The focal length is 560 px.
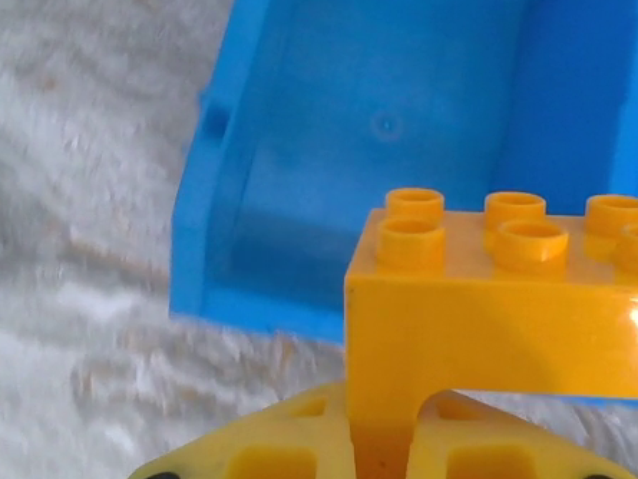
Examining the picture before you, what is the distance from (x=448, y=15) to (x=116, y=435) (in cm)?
27.0

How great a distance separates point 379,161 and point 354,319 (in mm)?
228

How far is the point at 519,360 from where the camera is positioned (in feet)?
0.223

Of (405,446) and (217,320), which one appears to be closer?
(405,446)

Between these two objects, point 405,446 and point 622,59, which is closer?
point 405,446

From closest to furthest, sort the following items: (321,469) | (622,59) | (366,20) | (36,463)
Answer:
1. (321,469)
2. (622,59)
3. (36,463)
4. (366,20)

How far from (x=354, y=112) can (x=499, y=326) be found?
0.237 m

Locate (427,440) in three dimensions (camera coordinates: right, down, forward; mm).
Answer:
(14, 25, 71)

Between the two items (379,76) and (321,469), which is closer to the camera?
(321,469)

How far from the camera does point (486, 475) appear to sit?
7.0cm

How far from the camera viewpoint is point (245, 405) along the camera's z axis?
28.2 cm

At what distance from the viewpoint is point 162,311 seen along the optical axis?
28.0 cm

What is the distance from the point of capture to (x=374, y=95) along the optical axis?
29.2 cm

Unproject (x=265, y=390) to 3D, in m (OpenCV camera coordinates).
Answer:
(-0.025, 0.074, 0.283)

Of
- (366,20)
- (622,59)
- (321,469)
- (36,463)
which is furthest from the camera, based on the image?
(366,20)

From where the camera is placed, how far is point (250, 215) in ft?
0.926

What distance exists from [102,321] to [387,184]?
15.3 cm

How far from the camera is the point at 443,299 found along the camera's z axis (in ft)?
0.219

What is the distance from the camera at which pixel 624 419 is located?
0.303 m

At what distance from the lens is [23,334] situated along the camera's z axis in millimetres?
273

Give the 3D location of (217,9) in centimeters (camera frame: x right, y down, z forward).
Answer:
(-5.2, -11.9, 28.9)

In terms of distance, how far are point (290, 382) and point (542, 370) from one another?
0.227 metres

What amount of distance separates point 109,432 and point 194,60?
0.183 m
